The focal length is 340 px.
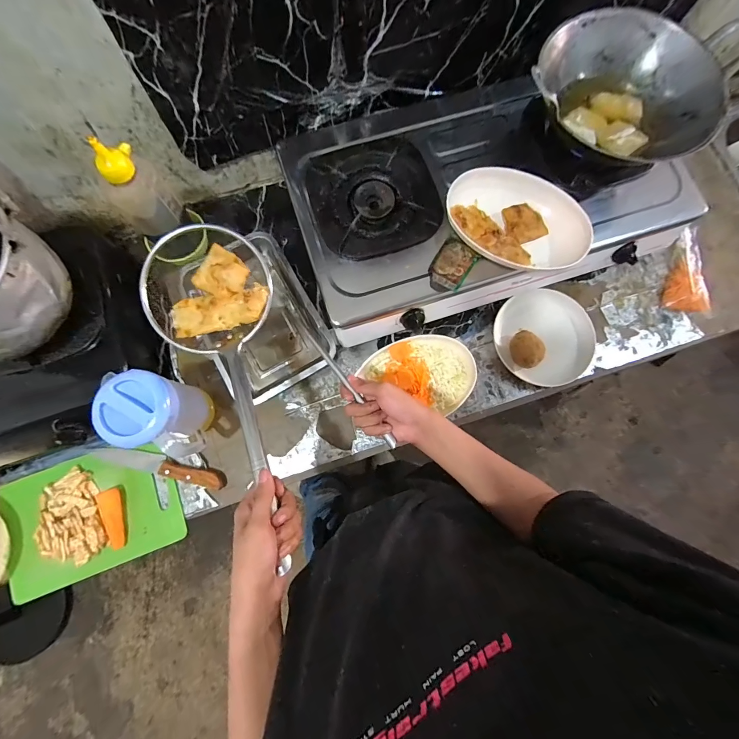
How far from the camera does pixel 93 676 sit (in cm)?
129.3

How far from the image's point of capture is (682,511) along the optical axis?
55.78 inches

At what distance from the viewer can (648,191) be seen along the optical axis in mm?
670

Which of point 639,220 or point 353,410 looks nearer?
point 353,410

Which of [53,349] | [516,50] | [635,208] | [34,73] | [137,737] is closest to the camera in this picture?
[34,73]

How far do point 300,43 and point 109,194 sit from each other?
0.367 metres

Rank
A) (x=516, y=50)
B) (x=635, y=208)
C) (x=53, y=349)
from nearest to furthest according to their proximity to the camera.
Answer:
(x=53, y=349) < (x=516, y=50) < (x=635, y=208)

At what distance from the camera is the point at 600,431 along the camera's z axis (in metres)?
1.513

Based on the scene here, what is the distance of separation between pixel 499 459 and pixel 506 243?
34.4cm

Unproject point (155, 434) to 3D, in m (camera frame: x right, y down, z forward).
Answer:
(-0.292, 0.088, 0.463)

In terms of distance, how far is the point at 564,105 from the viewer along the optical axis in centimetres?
58.9

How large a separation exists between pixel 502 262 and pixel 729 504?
1791 millimetres

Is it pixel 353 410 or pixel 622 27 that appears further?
pixel 622 27

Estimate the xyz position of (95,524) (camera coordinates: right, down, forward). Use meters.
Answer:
(-0.469, 0.265, 0.583)

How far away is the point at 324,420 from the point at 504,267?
41.2cm

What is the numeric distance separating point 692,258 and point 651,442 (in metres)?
1.126

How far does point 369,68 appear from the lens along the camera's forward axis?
1.907 ft

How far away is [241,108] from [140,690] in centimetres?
188.6

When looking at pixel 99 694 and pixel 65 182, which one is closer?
pixel 65 182

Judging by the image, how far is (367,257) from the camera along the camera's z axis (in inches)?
22.44

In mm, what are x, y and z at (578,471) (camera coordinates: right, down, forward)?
(905, 440, 1464)

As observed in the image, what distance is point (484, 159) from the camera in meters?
0.648

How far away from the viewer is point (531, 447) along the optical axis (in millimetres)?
1458
